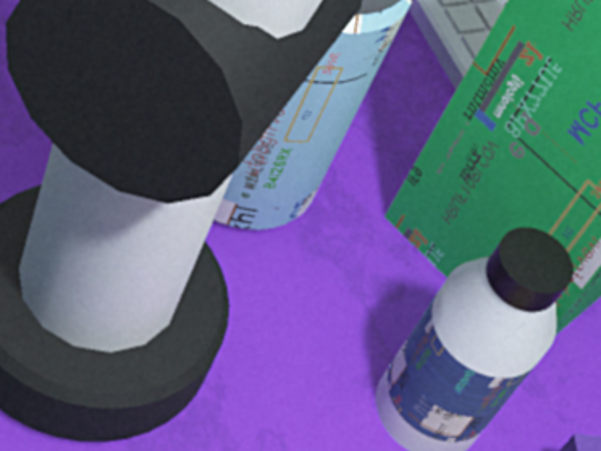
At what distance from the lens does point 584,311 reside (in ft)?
2.33

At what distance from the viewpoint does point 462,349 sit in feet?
1.91

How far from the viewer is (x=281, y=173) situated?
64.5cm

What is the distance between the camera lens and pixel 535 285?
55.9cm

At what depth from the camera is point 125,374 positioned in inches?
22.72

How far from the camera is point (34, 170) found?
0.67m

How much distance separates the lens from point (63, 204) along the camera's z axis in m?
0.53

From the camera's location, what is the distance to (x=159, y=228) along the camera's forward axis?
0.52m
